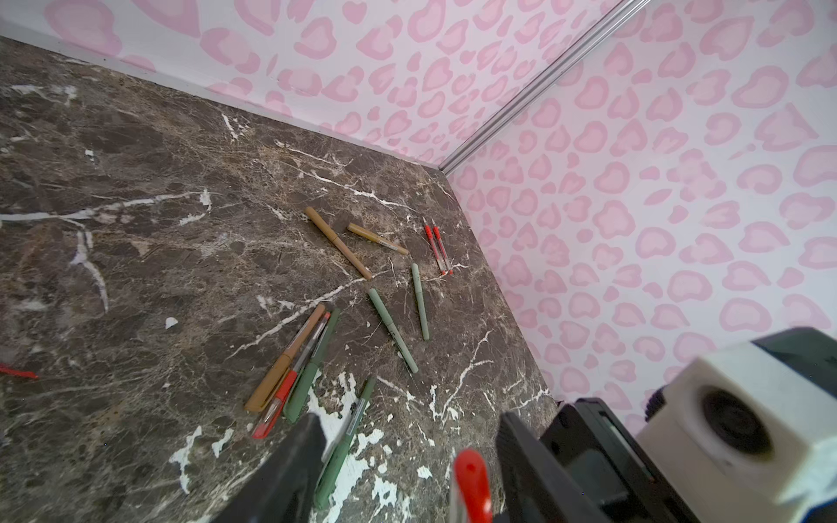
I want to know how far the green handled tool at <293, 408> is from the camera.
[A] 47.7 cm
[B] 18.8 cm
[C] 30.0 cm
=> [C] 30.0 cm
